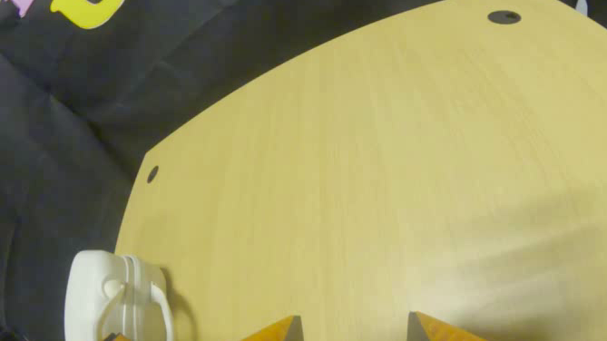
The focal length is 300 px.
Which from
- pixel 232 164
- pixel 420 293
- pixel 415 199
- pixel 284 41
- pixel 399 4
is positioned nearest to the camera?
pixel 420 293

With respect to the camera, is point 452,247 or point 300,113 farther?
point 300,113

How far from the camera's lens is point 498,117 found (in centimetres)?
24.8

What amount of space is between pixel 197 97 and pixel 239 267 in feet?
2.31

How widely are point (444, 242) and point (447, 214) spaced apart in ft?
0.10

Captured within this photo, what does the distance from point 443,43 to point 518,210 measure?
31.0 centimetres

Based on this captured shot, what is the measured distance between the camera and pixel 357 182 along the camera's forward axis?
311mm

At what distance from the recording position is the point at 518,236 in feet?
0.59

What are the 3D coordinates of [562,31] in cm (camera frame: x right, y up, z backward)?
(35.3, 24.8, -24.3)

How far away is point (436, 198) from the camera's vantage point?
0.25m

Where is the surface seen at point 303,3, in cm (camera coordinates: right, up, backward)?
(-1.8, 45.6, -59.1)

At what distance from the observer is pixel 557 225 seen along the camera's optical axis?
0.531ft

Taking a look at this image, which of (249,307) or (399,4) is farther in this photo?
(399,4)

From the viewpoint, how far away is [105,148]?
1.02 m

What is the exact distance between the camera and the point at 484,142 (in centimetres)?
24.5

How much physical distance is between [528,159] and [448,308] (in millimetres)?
169

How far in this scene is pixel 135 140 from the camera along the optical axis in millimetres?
1043
